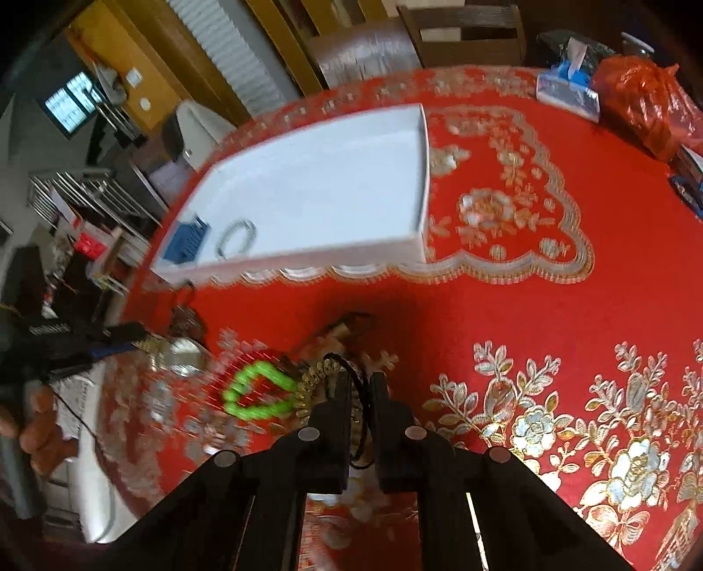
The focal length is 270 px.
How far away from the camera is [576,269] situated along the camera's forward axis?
0.143m

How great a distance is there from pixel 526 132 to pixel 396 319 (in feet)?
0.902

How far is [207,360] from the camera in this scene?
0.221 m

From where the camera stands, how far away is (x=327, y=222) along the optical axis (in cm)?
23.6

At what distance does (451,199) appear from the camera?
204 mm

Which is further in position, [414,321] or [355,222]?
[355,222]

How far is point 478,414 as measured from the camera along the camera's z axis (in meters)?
0.133

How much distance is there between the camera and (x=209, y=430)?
188 millimetres

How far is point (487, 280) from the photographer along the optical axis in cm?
16.5

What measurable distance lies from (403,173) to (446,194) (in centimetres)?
5.3

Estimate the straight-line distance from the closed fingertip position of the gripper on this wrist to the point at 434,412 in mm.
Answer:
51

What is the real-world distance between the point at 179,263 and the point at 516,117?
476 mm

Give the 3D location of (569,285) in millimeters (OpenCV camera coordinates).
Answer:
(146, -18, 141)

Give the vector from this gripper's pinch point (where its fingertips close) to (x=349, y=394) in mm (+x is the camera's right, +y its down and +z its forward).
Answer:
(-3, -5, -29)

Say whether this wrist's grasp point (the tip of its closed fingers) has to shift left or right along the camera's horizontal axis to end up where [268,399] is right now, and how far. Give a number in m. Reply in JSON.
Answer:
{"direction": "left", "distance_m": 0.063}

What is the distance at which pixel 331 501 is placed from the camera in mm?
137

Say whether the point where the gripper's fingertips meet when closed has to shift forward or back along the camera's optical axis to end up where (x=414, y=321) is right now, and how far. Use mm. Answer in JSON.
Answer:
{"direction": "forward", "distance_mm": 42}

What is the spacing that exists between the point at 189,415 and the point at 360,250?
0.208 m

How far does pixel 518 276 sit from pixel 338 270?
0.133 metres

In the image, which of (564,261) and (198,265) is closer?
(564,261)

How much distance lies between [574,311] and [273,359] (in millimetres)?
215

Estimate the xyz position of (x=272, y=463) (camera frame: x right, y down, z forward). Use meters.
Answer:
(-0.023, 0.043, 0.066)

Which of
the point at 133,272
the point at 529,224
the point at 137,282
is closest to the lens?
the point at 529,224

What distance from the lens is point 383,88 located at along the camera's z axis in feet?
1.219

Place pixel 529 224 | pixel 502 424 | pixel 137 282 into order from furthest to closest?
pixel 137 282
pixel 529 224
pixel 502 424

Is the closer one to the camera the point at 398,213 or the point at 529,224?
the point at 529,224

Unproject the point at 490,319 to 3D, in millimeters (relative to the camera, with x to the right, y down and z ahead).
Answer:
(84, 5, 154)
